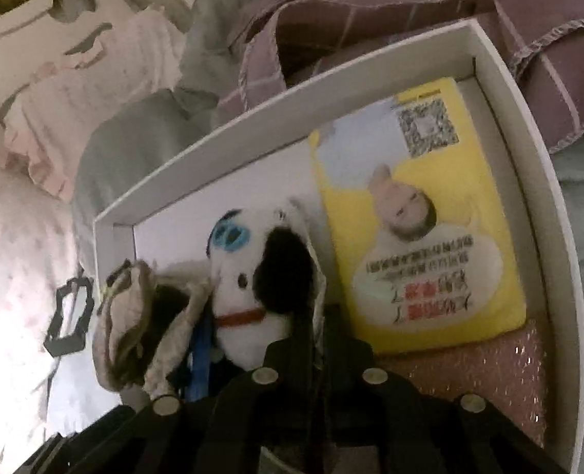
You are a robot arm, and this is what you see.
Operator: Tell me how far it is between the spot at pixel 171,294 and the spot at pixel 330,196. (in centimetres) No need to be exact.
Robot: roughly 8 cm
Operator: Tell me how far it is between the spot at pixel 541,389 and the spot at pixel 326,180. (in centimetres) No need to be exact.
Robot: roughly 12 cm
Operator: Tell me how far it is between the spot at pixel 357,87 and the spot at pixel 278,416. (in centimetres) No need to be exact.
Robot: roughly 12 cm
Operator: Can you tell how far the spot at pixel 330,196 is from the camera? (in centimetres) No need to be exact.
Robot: roughly 13 cm
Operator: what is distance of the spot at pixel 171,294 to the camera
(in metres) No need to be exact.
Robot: roughly 0.13 m
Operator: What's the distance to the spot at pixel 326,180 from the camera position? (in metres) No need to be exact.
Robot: roughly 0.13 m
